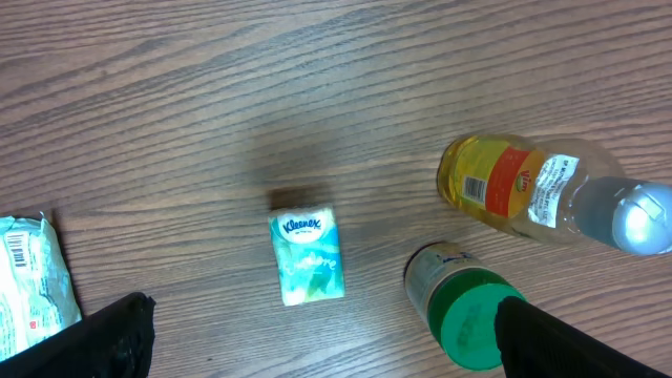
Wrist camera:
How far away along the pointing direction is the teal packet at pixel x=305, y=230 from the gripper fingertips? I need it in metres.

Approx. 0.154 metres.

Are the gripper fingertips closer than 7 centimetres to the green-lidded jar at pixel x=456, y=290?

Nope

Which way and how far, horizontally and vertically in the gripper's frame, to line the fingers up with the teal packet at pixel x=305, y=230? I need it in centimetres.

Go 2.3 centimetres left and 6.8 centimetres down.

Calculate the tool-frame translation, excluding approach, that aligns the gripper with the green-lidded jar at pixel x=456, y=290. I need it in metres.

It's 0.082 metres right and 0.087 metres down.

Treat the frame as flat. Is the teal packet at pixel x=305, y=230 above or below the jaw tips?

In the frame, the teal packet at pixel x=305, y=230 is above the jaw tips.

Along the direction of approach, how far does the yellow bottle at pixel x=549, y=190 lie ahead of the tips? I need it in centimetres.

8.2 centimetres or so.

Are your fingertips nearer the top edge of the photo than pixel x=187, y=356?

Yep.

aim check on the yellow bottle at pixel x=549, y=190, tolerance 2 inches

Nope

